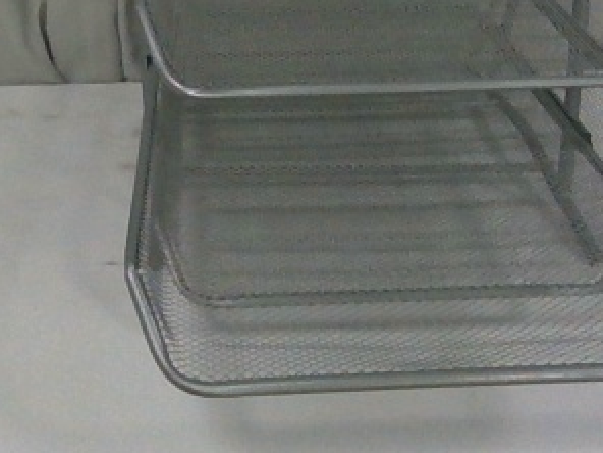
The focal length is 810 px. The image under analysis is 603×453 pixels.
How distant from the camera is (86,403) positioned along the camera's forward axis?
0.428 metres

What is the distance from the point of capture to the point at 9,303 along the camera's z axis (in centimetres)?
48.6

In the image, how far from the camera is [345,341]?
1.119ft

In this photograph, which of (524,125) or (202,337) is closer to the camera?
(202,337)

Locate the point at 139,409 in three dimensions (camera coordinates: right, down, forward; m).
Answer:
(-0.085, 0.095, 0.428)

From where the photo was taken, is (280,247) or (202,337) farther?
(280,247)

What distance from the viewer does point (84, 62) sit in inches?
27.41

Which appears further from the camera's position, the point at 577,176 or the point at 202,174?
the point at 202,174

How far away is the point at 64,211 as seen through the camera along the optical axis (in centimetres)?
56.3

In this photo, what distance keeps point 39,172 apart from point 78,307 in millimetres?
157

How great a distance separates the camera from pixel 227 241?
54.3 cm

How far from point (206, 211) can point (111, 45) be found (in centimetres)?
21.4

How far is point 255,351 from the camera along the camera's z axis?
0.328m

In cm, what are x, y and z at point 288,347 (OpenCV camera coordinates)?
(-0.6, 4.8, 33.4)

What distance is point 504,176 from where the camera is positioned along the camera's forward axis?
61.7cm

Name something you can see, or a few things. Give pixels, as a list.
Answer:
- rack (392, 60)

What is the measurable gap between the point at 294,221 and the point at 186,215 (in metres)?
0.075

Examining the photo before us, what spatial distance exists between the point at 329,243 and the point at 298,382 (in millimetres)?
230
